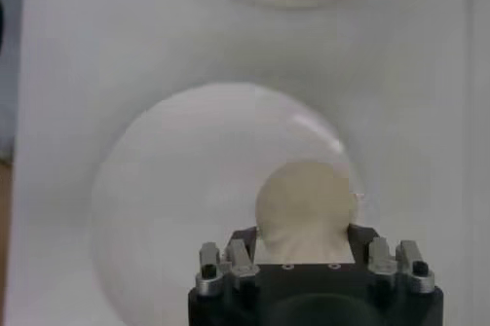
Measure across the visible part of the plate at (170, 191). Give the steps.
Real span: about 29.0 cm
Opposite edges: (98, 277), (304, 107)
Apparent span = sqrt((304 - 98)^2 + (277 - 107)^2) = 267 px
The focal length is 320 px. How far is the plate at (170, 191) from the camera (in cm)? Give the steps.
Depth = focal length * real span / apparent span = 320 * 29.0 / 267 = 34.8 cm
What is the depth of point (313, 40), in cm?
42.1
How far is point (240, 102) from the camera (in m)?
0.37
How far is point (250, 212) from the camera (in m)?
0.39
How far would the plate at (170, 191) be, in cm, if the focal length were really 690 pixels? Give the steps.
Depth = focal length * real span / apparent span = 690 * 29.0 / 267 = 74.9 cm
